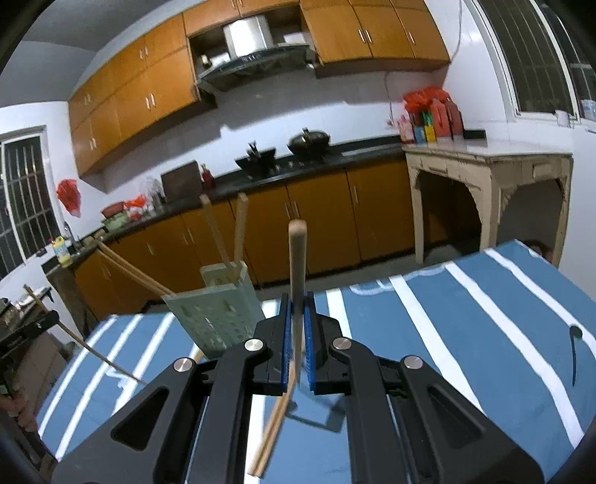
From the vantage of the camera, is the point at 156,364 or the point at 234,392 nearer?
the point at 234,392

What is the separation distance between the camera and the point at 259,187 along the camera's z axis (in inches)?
55.06

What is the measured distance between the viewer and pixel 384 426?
40 millimetres

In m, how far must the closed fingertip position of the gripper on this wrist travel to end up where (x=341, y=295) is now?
0.331

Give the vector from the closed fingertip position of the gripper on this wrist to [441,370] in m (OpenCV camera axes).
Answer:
(0.190, 0.134, 0.096)

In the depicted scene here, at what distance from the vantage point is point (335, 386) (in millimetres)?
64

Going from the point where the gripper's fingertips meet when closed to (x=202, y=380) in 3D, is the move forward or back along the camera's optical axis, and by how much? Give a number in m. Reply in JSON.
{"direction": "back", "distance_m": 0.066}

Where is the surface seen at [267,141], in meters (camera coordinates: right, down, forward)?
(-0.256, -0.852, 1.808)

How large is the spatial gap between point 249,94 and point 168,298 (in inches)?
75.66

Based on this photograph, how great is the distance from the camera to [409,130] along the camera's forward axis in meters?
1.619

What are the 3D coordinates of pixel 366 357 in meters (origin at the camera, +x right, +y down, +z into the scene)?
(0.023, 0.039, 0.069)

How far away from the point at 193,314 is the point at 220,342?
70mm

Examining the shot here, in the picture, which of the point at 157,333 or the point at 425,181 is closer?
the point at 157,333

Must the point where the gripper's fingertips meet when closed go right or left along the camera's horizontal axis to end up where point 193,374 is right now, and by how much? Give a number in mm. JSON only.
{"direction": "left", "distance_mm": 35}

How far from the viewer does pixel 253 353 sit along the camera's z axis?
71 millimetres

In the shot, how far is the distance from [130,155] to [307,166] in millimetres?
1919

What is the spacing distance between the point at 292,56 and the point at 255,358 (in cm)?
182.2

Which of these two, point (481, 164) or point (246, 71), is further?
point (246, 71)

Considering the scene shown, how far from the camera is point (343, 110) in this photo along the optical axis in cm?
169.1

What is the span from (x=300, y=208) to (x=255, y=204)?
283 mm

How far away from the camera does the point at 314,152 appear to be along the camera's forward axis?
154.2cm

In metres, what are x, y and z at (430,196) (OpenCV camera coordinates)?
(0.917, -0.318, 1.384)

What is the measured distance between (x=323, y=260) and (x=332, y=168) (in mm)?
631

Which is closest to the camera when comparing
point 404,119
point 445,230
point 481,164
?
point 481,164

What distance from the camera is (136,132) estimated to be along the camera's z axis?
4.608 feet

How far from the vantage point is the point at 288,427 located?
21.4cm

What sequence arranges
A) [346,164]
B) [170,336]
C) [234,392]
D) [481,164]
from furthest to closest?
[346,164] → [481,164] → [170,336] → [234,392]
